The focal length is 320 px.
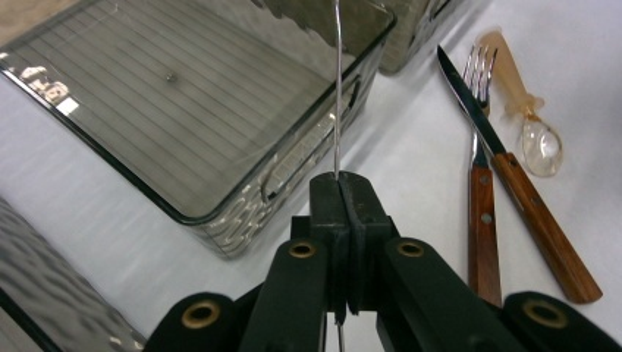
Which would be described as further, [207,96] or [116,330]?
[207,96]

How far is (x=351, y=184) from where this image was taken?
0.323 feet

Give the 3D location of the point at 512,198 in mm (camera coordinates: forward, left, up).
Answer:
(209, -134, -15)

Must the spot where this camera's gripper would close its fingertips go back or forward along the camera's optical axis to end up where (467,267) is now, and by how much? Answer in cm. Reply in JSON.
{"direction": "forward", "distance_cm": 7.7}

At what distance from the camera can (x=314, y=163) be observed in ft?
0.678

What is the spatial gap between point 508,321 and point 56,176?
248 millimetres

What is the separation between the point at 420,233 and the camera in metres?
0.198

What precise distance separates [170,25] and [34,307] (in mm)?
231

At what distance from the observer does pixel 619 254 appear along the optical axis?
0.198m

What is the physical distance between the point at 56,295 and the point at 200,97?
15.0 cm

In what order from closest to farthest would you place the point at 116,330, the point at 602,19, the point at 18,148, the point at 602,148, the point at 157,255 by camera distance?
1. the point at 116,330
2. the point at 157,255
3. the point at 18,148
4. the point at 602,148
5. the point at 602,19

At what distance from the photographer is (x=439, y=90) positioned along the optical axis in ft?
0.822

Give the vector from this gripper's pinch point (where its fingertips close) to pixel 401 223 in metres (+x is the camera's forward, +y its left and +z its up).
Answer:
(0.087, -0.047, -0.023)

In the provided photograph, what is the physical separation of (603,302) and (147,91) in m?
0.325

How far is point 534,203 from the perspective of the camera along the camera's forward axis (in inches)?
7.82

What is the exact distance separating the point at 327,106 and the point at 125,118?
15.4 centimetres

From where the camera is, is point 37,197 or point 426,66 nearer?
point 37,197

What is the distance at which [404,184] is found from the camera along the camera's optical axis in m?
0.213

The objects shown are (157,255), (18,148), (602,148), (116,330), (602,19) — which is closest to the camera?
(116,330)

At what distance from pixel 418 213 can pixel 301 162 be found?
85 mm

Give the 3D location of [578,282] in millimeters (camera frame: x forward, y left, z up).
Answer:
(178, -151, -60)

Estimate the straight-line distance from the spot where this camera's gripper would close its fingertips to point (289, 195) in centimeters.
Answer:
9.1

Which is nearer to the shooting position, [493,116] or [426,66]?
[493,116]

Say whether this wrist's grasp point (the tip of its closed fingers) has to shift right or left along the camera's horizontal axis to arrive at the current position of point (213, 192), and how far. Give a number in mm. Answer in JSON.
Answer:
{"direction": "left", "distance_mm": 71}

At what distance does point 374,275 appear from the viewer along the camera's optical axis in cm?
7.9

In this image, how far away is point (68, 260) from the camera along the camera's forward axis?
0.592 ft

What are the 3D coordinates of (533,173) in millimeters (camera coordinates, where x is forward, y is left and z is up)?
(220, -155, 2)
